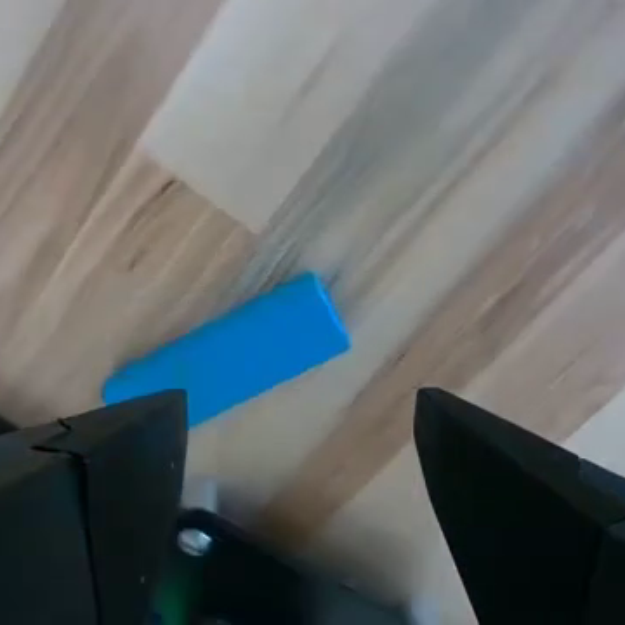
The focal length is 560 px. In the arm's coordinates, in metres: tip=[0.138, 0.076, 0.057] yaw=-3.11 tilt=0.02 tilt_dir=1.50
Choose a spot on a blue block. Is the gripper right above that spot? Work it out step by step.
Blue block: at (230, 355)
Spot straight below the gripper: (285, 305)
Error right in the picture ≈ -0.017 m
Error up in the picture ≈ -0.016 m
Picture right, in the arm's axes = (cos(yaw), sin(yaw)) = (cos(-3.11), sin(-3.11)) = (-1.000, -0.032)
Picture up, in the arm's axes = (-sin(yaw), cos(yaw)) = (0.032, -1.000)
Move = error right · picture right + error up · picture up = -0.017 · (-1.000, -0.032) + (-0.016) · (0.032, -1.000) = (0.016, 0.017) m
Goal = tip + move = (0.138, 0.076) + (0.016, 0.017) = (0.154, 0.093) m
Distance to move = √(0.016² + 0.017²) = 0.023 m
Lined up (within 0.02 m)? 0.023 ≥ 0.02, so no
